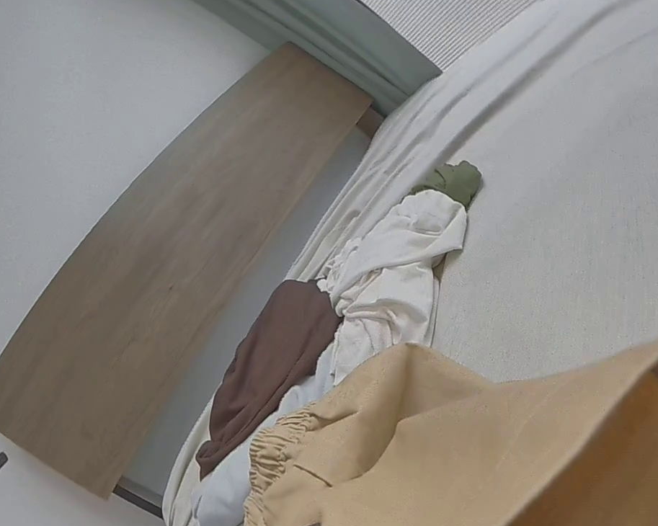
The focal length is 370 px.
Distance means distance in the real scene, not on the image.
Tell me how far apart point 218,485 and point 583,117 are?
55.6 centimetres

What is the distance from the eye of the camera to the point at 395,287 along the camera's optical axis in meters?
0.357

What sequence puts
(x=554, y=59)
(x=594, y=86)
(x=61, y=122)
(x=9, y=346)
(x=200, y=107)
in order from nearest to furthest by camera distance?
(x=594, y=86) < (x=554, y=59) < (x=9, y=346) < (x=61, y=122) < (x=200, y=107)

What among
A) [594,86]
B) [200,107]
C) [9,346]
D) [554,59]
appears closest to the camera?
[594,86]

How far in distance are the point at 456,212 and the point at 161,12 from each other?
1.398 metres

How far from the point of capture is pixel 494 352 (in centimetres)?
24.7

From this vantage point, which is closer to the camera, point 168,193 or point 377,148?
point 168,193

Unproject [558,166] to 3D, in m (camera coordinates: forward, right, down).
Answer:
(0.322, 0.214, -0.097)

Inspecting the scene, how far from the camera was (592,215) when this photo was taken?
9.77 inches

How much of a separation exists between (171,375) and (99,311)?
0.761 ft

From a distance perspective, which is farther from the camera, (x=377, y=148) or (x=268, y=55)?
(x=268, y=55)

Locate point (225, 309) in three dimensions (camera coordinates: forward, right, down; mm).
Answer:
(918, -262, 112)

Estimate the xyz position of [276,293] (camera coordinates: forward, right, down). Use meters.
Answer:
(0.641, -0.091, 0.052)

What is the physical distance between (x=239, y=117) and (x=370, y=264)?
901mm

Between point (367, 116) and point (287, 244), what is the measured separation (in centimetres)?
63.2

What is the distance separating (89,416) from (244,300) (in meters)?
0.486

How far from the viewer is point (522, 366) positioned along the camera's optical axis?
218mm

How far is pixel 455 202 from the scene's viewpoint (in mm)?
414

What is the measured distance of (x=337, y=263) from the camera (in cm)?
56.5

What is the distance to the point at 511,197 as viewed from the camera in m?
0.357

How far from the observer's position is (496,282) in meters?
0.295

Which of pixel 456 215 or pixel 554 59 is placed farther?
pixel 554 59

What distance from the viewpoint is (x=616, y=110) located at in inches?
11.44
